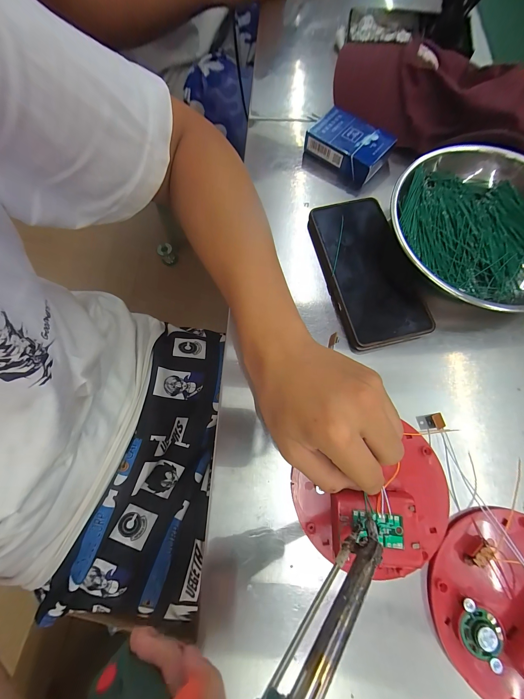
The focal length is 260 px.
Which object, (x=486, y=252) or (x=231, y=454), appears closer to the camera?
(x=486, y=252)

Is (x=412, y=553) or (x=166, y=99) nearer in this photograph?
(x=412, y=553)

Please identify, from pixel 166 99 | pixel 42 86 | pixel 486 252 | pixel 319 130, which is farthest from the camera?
pixel 319 130

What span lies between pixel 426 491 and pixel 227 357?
21.2 cm

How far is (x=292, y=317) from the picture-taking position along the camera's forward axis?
220 millimetres

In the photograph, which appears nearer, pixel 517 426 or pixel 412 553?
pixel 412 553

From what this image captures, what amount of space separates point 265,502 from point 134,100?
1.749ft

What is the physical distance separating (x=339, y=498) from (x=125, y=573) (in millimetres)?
277

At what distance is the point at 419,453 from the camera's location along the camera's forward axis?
0.712ft

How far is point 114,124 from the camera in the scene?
0.195 metres

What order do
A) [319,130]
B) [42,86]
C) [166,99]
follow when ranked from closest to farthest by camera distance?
[42,86] < [166,99] < [319,130]

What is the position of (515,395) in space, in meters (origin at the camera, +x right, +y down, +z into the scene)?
(0.230, 0.042, 0.234)

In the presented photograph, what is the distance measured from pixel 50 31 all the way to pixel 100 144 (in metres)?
0.056

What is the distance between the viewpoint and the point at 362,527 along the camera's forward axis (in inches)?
7.25

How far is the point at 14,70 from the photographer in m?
0.148

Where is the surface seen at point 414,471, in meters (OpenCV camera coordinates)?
(0.127, 0.102, 0.214)

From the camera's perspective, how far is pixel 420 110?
0.954ft

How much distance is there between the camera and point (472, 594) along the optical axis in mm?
185

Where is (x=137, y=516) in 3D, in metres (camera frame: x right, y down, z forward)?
(-0.153, 0.205, 0.316)

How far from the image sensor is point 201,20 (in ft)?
1.676

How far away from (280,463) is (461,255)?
0.403 metres

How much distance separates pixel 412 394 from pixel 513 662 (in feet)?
0.594

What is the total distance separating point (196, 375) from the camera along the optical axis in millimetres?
373
